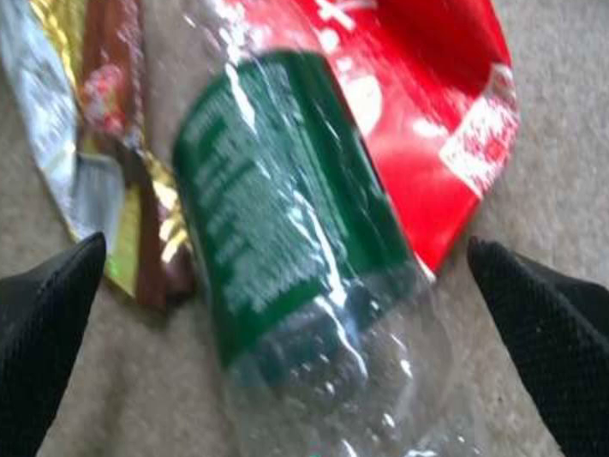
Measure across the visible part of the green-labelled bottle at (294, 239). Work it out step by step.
Physical size ≈ 5.3 cm
Edges: (197, 261), (396, 217)
Apparent size = √((396 - 197)² + (261 - 217)²) = 204 px
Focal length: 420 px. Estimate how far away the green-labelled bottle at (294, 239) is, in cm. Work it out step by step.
Distance from the camera = focal length · physical size / apparent size = 420 · 5.3 / 204 = 10.9 cm
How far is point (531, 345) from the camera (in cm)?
9.7
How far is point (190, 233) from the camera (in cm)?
12.0
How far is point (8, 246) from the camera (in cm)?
15.9
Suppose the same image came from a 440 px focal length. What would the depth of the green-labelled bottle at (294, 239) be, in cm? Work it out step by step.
Distance from the camera = focal length · physical size / apparent size = 440 · 5.3 / 204 = 11.4 cm
